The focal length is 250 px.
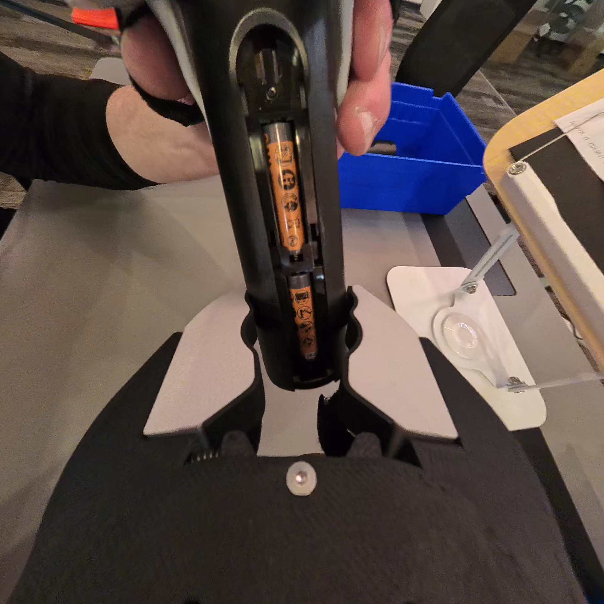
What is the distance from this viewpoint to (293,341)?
0.367ft

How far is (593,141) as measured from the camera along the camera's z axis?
0.680 ft

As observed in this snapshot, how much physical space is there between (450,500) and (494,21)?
142.3cm

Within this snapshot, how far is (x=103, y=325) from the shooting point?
0.27 metres

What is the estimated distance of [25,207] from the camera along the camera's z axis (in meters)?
0.31

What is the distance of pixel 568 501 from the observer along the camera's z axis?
27.4cm

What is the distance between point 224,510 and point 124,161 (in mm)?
295

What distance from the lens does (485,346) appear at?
33.2cm

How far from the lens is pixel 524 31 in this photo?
10.163 feet

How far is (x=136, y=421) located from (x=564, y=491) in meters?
0.43

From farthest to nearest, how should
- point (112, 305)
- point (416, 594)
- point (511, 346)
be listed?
point (511, 346) → point (112, 305) → point (416, 594)

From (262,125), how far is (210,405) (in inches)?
3.41

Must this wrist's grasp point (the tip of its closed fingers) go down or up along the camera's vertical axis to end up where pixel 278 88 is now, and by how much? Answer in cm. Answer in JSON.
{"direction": "up", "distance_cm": 5.7}

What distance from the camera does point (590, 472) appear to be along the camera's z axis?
0.29 m

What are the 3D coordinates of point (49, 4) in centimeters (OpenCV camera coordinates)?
(-193.7, -227.9, 194.4)

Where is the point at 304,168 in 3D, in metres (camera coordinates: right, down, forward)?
(0.001, -0.046, 0.087)

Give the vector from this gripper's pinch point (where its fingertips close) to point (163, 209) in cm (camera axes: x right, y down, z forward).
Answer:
(-19.2, -11.9, 20.6)

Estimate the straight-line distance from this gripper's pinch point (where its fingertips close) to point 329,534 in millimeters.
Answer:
112

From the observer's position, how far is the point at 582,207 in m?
0.20

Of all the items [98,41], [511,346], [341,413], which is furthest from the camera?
[98,41]

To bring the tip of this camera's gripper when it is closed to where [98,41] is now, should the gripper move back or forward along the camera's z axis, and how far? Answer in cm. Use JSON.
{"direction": "forward", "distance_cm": 167.9}

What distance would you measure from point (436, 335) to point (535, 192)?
7.19 inches

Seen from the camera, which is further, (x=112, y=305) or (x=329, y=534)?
(x=112, y=305)

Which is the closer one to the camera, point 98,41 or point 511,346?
point 511,346

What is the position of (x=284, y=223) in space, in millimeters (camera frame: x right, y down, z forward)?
(-6, -29, 94)

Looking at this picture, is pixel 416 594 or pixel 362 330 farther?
pixel 362 330
